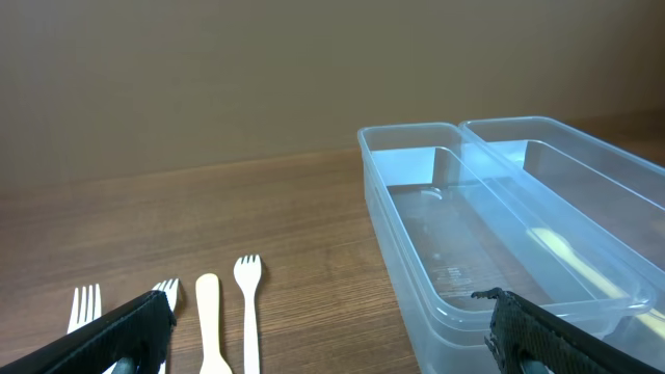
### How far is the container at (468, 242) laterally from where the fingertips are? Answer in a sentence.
Measured left/right from the fingertips, the container at (468, 242) sits 0.155m right.

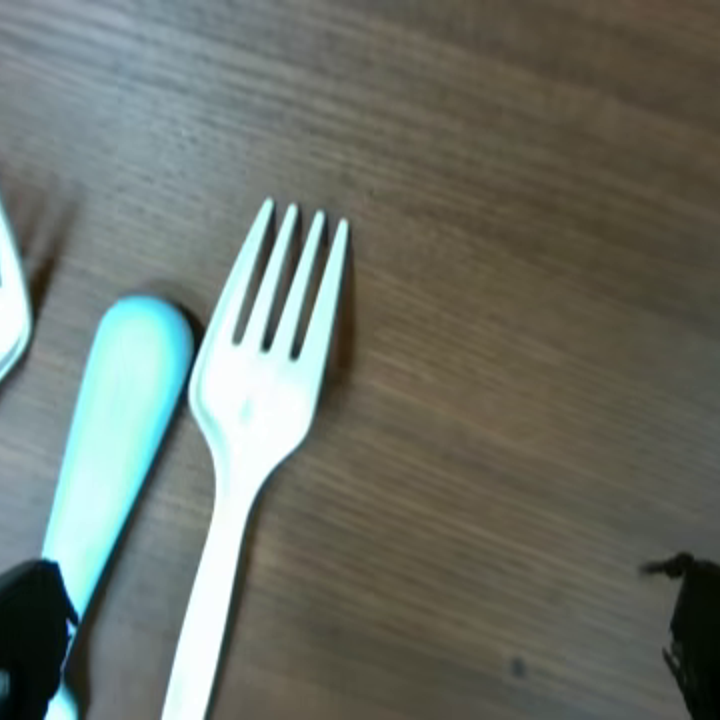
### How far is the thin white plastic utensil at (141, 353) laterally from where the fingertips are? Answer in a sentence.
Measured left/right from the fingertips, the thin white plastic utensil at (141, 353) sits 0.051m left.

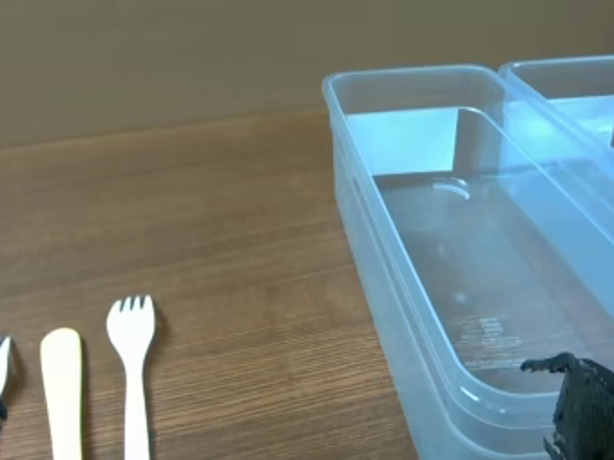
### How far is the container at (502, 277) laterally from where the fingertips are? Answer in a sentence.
Measured left/right from the fingertips, the container at (502, 277) sits 0.146m right.

